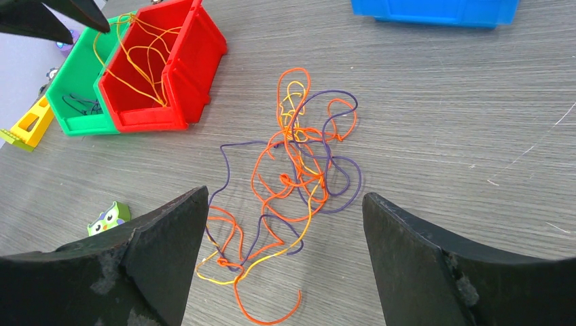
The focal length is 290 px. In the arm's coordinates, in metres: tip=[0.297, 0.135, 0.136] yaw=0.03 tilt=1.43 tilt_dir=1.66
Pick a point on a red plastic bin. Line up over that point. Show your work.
Red plastic bin: pixel (197, 45)
Where the gripper would land: (341, 252)
Gap right in the image ≈ -0.150 m
Gap up in the image ≈ 0.259 m
Image right, in the arm's axes = (cos(yaw), sin(yaw)) = (cos(0.03), sin(0.03)) = (1.000, 0.030)
Image up, in the arm's axes = (-sin(yaw), cos(yaw)) = (-0.030, 1.000)
Move = gap right × image right + gap up × image up = -0.150 × (1.000, 0.030) + 0.259 × (-0.030, 1.000) = (-0.158, 0.255) m
New position = tip + move = (0.297, 0.135) + (-0.158, 0.255) = (0.139, 0.390) m
Length of the move = √((-0.158)² + 0.255²) = 0.300 m
Already lined up (within 0.02 m)? 0.300 ≥ 0.02, so no
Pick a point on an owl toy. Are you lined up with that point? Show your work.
Owl toy: pixel (115, 216)
Where the gripper would land: (341, 252)
Gap right in the image ≈ -0.261 m
Gap up in the image ≈ 0.058 m
Image right, in the arm's axes = (cos(yaw), sin(yaw)) = (cos(0.03), sin(0.03)) = (1.000, 0.030)
Image up, in the arm's axes = (-sin(yaw), cos(yaw)) = (-0.030, 1.000)
Move = gap right × image right + gap up × image up = -0.261 × (1.000, 0.030) + 0.058 × (-0.030, 1.000) = (-0.263, 0.050) m
New position = tip + move = (0.297, 0.135) + (-0.263, 0.050) = (0.034, 0.185) m
Length of the move = √((-0.263)² + 0.050²) = 0.268 m
Lined up (within 0.02 m)? 0.268 ≥ 0.02, so no
